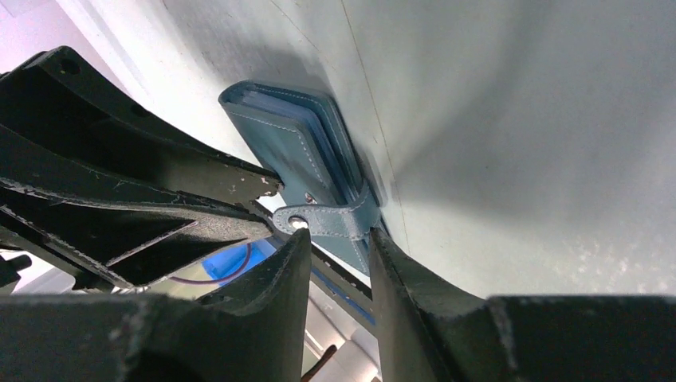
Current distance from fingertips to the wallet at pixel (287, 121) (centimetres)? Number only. 5
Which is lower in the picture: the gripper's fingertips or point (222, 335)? point (222, 335)
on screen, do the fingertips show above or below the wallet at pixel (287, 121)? below
